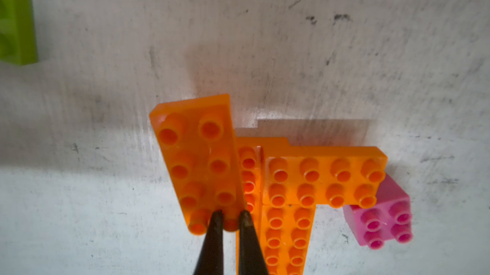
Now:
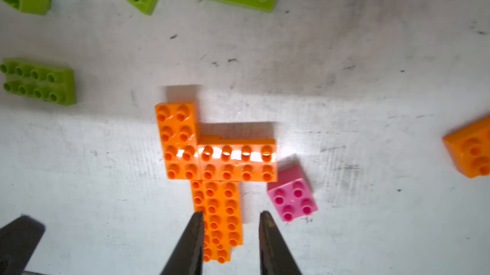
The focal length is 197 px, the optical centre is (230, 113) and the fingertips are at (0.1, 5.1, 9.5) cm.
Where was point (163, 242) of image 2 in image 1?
[175, 262]
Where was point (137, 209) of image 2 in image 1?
[141, 225]
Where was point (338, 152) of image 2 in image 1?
[442, 163]
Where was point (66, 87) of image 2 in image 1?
[15, 29]
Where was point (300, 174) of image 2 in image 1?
[400, 192]
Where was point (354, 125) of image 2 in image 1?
[477, 131]
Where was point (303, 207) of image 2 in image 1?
[403, 233]
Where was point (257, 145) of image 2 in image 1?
[357, 157]
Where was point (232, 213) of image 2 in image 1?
[302, 246]
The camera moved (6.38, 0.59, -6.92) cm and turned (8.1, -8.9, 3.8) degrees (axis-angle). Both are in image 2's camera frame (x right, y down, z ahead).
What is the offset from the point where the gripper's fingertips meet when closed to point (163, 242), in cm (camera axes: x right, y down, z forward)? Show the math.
In image 1: (175, 262)
Lens distortion: small
Corrected for the turn = (175, 262) rotated by (-8.1, 8.9, -3.8) degrees = (214, 309)
Disparity in y = 309 - 242 = 67 px
Pixels from centre = 309 - 113 = 196 px
Depth = (focal length × move down - pixels from centre × move ahead) / disparity = (197 × 0.59 - 196 × (-6.92)) / 67 = (116.23 - (-1356.32)) / 67 = 1472.55 / 67 = 22.0 cm
Right of the camera ≈ -7.7 cm
Down from the camera ≈ 13.5 cm
From the fingertips = (right, down, depth) - fingertips = (-7.7, 13.5, 22.0) - (0.1, 5.1, 9.5) = (-7.8, 8.4, 12.5) cm
Between the fingers? no
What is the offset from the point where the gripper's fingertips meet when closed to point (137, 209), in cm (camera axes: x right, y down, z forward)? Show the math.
In image 1: (141, 225)
Lens distortion: small
Corrected for the turn = (141, 225) rotated by (-8.1, 8.9, -3.8) degrees = (178, 263)
Disparity in y = 263 - 209 = 54 px
Pixels from centre = 263 - 113 = 150 px
Depth = (focal length × move down - pixels from centre × move ahead) / disparity = (197 × 0.59 - 150 × (-6.92)) / 54 = (116.23 - (-1038)) / 54 = 1154.23 / 54 = 21.4 cm
Right of the camera ≈ -10.3 cm
Down from the camera ≈ 9.8 cm
From the fingertips = (right, down, depth) - fingertips = (-10.3, 9.8, 21.4) - (0.1, 5.1, 9.5) = (-10.4, 4.7, 11.9) cm
Between the fingers? no
